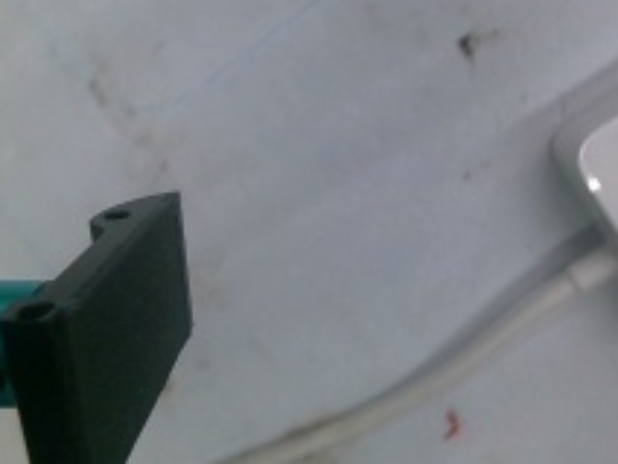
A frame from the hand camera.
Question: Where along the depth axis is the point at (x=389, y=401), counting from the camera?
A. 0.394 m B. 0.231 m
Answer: B

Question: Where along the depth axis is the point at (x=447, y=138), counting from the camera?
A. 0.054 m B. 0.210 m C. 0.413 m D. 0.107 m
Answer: B

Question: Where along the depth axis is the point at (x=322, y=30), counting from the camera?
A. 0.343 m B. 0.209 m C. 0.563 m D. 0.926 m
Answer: B

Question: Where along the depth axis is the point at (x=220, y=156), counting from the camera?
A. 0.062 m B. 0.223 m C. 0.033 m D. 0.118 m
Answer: B

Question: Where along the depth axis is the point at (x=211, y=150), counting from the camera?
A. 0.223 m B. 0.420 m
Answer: A

